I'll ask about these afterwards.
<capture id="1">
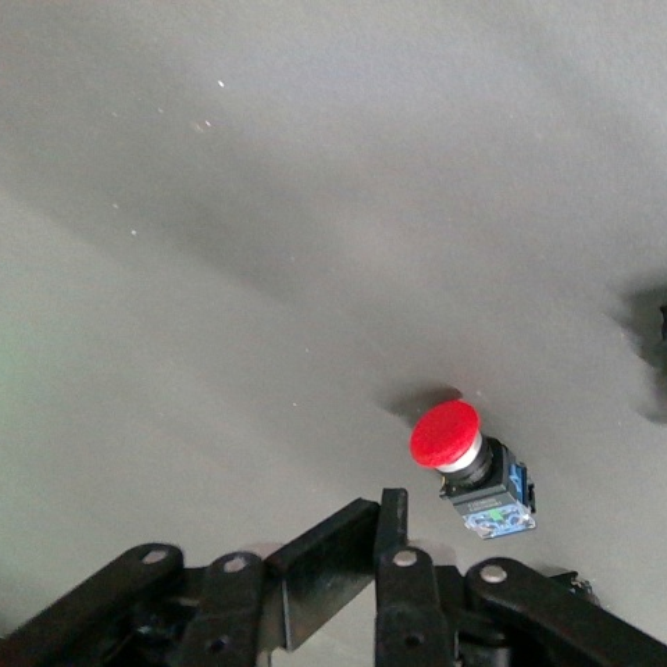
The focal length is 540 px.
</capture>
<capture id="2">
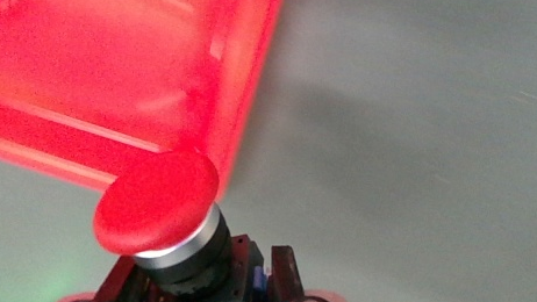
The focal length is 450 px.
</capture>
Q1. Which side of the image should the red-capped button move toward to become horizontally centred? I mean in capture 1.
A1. left

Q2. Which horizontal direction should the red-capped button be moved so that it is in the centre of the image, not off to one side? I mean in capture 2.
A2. right

